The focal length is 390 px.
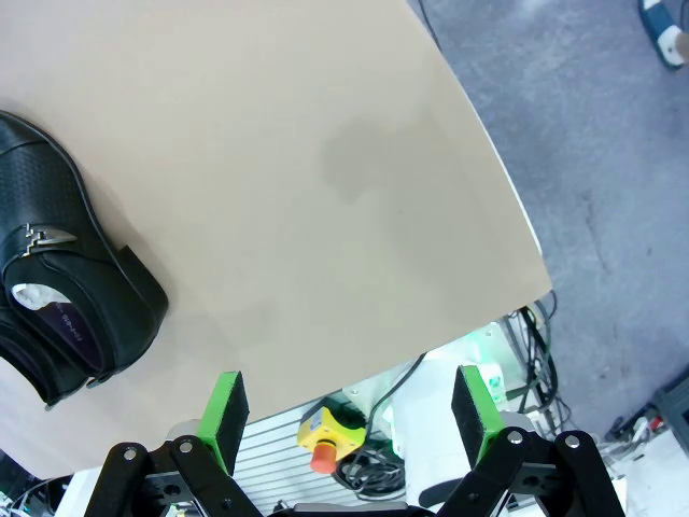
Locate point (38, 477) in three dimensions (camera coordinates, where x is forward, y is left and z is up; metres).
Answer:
(0.670, 0.784, -0.542)

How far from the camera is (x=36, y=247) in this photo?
8.48 inches

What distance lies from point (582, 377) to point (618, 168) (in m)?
0.99

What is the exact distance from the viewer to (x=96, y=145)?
0.841 feet

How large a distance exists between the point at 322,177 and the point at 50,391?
316mm

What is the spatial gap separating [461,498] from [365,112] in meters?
0.23

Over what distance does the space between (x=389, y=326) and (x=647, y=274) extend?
150.1 cm

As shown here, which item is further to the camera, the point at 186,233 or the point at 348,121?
the point at 186,233

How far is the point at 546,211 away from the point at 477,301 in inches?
41.15

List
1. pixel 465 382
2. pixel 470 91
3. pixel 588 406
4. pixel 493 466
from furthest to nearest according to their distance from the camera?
1. pixel 588 406
2. pixel 470 91
3. pixel 465 382
4. pixel 493 466

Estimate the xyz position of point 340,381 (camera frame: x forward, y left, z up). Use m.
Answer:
(0.369, 0.003, -0.112)

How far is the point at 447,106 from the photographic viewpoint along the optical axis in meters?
0.23

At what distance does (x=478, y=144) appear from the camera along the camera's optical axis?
24.6 centimetres

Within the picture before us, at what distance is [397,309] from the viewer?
32.0cm

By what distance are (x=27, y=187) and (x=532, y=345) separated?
0.61 m

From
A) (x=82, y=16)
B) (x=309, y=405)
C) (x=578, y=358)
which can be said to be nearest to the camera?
(x=82, y=16)

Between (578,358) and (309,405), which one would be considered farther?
(578,358)

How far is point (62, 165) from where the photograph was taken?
252 mm

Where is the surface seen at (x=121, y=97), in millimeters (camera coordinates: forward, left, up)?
(237, 164, 124)

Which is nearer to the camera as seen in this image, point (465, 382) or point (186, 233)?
point (465, 382)

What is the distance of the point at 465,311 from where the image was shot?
12.51 inches

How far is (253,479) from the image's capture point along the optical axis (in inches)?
29.35

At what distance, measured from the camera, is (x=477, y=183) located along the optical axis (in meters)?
0.26
